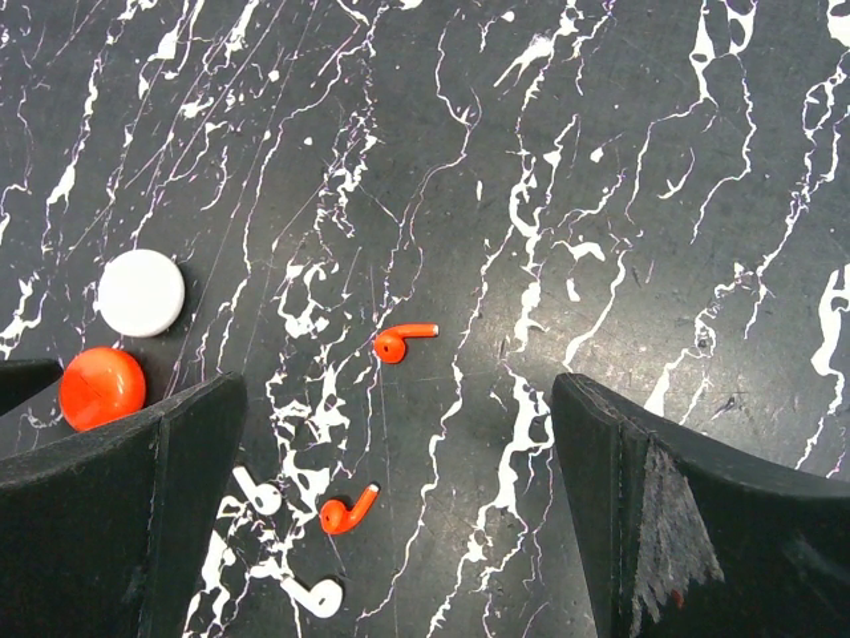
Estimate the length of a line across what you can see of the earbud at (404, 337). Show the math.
Actual size ~ 2.7 cm
Edges: (378, 356), (422, 324)
Size in pixels = sqrt((422 - 378)**2 + (356 - 324)**2) = 54 px
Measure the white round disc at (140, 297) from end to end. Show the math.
Actual size ~ 4.8 cm
Edges: (140, 250), (140, 336)
Size in pixels = 336 - 250 = 86 px
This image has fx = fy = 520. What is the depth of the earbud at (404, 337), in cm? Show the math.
Distance from the camera = focal length * actual size / size in pixels = 520 * 2.7 / 54 = 26.0 cm
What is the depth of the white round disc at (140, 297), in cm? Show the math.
Distance from the camera = focal length * actual size / size in pixels = 520 * 4.8 / 86 = 29.0 cm
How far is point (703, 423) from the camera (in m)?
0.231
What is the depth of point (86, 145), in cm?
32.9
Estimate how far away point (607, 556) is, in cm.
10.7
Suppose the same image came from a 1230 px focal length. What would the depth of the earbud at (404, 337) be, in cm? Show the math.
Distance from the camera = focal length * actual size / size in pixels = 1230 * 2.7 / 54 = 61.5 cm
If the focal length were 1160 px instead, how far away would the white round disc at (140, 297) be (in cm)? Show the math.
Distance from the camera = focal length * actual size / size in pixels = 1160 * 4.8 / 86 = 64.7 cm
